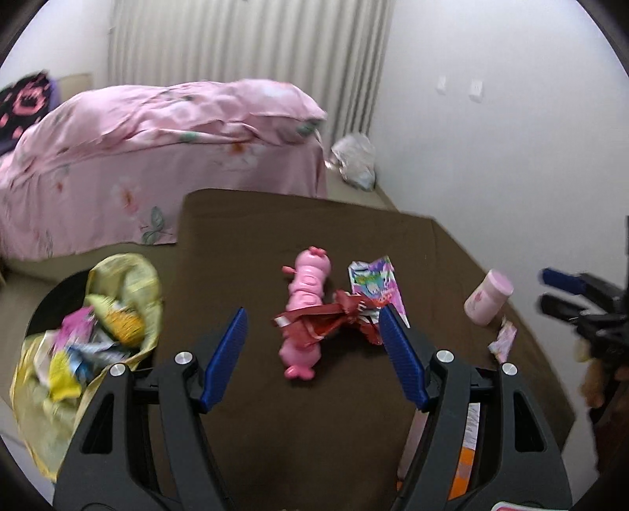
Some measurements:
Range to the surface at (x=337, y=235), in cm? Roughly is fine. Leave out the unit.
38
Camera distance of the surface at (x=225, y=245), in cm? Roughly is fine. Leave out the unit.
29
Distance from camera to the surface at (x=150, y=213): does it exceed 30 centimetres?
Yes.
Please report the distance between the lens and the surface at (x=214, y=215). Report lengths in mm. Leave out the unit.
338
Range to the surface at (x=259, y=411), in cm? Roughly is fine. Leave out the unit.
15
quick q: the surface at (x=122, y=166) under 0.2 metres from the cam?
No.
